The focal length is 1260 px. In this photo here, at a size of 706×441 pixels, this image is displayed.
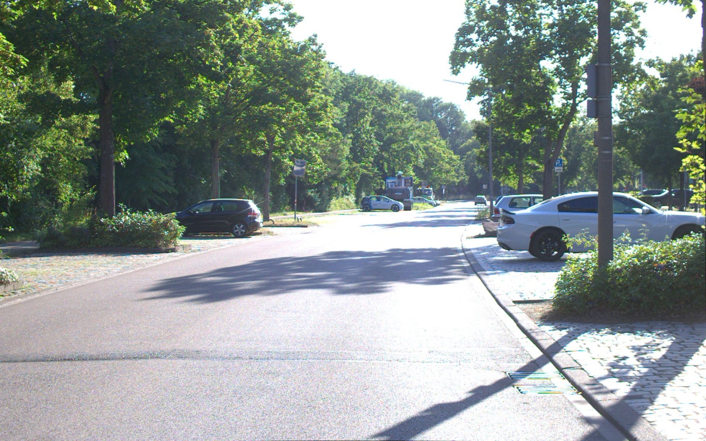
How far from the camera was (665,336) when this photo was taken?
44.5 ft

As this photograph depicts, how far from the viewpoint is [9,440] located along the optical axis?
26.6 ft

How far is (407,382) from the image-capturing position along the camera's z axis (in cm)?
1088

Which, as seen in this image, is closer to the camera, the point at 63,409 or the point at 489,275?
the point at 63,409

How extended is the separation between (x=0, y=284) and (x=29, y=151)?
2646 cm

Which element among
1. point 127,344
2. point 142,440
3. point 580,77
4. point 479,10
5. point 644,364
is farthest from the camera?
point 479,10

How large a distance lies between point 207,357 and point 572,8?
3208 centimetres

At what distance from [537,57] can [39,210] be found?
1923cm

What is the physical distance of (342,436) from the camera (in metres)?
8.21

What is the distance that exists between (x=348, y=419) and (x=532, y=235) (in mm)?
19163

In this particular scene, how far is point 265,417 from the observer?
29.5 feet

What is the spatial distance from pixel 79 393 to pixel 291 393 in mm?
1736

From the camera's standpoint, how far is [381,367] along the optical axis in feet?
38.8

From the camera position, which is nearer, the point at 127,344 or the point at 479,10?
the point at 127,344

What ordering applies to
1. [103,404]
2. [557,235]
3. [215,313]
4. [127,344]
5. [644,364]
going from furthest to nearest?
1. [557,235]
2. [215,313]
3. [127,344]
4. [644,364]
5. [103,404]

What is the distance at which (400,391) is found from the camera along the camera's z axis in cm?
1032

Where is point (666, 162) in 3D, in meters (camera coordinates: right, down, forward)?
(19.94, -3.33, 79.61)

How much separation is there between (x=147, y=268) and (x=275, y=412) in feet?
64.1

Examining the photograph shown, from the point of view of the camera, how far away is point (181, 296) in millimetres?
19697

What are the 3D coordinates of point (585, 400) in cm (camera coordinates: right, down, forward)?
(187, 146, 1003)

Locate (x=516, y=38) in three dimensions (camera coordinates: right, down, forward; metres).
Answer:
(5.47, -5.86, 41.73)

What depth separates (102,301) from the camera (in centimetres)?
1943

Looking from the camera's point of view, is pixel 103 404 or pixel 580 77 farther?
pixel 580 77
